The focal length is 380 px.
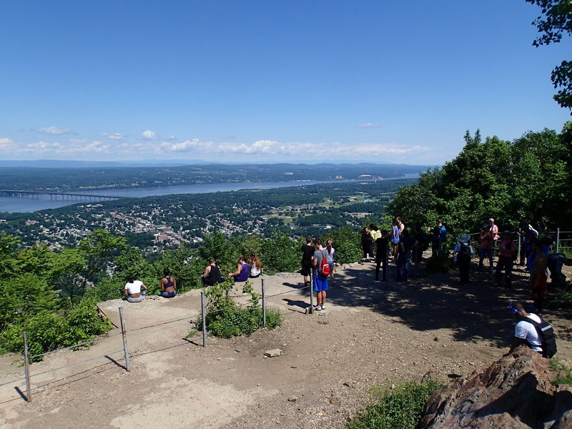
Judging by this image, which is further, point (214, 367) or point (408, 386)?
point (214, 367)

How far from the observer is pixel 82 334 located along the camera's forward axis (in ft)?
25.8

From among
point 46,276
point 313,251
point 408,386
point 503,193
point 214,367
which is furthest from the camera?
point 503,193

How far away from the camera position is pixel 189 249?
897 inches

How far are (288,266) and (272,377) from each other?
35.3ft

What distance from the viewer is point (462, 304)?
9.17 m

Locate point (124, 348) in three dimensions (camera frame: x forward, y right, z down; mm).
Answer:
(6520, -2773, 2306)

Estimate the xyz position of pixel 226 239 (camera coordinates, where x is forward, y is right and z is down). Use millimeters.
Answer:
(21297, -3355, 1426)

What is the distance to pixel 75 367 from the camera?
6883 mm

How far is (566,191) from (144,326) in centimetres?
1574

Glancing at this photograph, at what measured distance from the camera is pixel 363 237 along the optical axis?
14281 mm

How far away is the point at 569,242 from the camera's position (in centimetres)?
1403

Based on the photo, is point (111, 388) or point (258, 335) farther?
point (258, 335)

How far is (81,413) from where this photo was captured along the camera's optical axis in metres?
5.44

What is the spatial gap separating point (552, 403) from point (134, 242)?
58.6 metres

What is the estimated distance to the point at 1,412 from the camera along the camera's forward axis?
550 centimetres

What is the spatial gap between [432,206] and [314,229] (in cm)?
4959

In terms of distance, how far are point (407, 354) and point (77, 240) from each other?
60623 millimetres

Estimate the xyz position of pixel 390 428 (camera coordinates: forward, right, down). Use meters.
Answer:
(4.68, 1.29, 2.64)

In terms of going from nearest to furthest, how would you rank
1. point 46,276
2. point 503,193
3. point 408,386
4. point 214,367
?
point 408,386 < point 214,367 < point 46,276 < point 503,193

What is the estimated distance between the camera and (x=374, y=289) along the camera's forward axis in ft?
35.7

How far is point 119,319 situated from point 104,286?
918cm

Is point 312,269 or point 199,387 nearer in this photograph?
point 199,387
